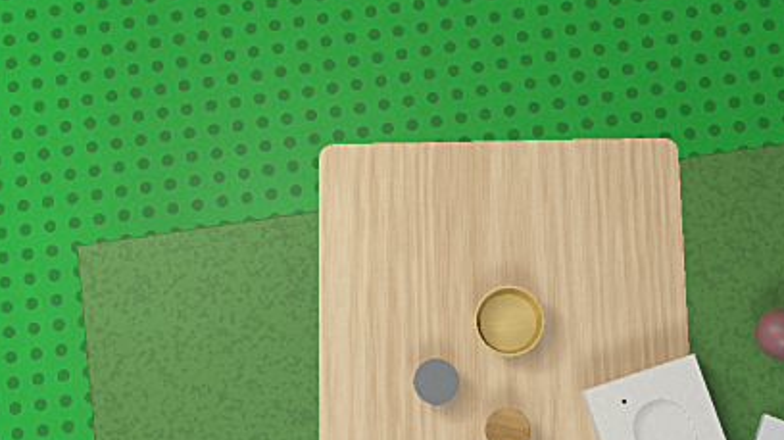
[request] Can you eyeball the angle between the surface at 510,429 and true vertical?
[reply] ~90 degrees.
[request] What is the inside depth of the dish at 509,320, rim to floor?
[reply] ~2 centimetres.
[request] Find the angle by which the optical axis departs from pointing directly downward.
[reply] ~9 degrees.
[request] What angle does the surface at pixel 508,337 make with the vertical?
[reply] ~90 degrees.
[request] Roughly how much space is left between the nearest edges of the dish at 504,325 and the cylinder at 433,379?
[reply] ~3 centimetres.
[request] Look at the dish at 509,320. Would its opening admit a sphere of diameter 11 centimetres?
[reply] Nope.
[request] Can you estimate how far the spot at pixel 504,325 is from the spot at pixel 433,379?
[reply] ~8 centimetres.
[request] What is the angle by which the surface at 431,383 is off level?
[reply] ~0 degrees.
